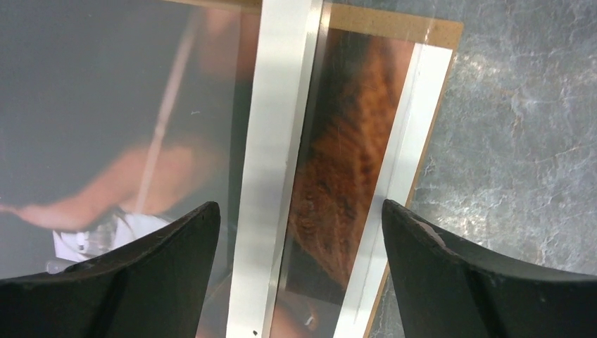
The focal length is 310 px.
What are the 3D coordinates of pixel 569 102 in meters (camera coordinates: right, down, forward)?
(0.115, -0.029, 0.130)

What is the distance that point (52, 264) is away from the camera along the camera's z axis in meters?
0.22

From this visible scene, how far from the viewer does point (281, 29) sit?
4.65 inches

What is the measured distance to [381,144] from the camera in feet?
0.47

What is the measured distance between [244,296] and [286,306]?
1.46 inches

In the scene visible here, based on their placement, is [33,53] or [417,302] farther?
[33,53]

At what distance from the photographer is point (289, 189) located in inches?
5.66

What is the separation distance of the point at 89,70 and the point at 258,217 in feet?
0.44

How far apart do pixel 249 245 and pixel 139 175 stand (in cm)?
8.7

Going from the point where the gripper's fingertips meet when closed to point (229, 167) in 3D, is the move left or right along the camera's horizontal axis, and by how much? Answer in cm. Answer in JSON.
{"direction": "left", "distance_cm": 3.8}

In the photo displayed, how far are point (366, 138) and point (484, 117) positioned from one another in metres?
0.05

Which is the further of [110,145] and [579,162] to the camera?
[110,145]

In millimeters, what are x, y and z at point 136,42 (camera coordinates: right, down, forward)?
(-91, -69, 164)

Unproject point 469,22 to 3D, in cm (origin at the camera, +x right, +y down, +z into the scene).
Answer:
(7.2, -6.4, 13.1)

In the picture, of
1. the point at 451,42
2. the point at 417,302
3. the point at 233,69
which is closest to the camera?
the point at 417,302

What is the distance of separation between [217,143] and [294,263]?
0.258ft

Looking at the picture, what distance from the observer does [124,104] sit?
0.17 m

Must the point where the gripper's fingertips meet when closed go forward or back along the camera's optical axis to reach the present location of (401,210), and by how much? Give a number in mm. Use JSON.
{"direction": "back", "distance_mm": 23}

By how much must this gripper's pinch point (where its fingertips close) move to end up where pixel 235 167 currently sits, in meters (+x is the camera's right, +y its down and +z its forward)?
(-0.035, -0.020, 0.016)

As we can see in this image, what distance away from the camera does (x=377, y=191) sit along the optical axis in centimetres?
15.1

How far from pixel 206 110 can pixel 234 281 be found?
9.0 centimetres

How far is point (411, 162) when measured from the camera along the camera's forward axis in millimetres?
144

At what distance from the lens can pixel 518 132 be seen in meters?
0.14

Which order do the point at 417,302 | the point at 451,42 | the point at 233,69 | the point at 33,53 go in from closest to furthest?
the point at 417,302, the point at 451,42, the point at 233,69, the point at 33,53

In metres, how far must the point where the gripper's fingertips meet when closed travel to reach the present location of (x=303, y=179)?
0.02

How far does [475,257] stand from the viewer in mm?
79

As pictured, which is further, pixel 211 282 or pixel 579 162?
pixel 211 282
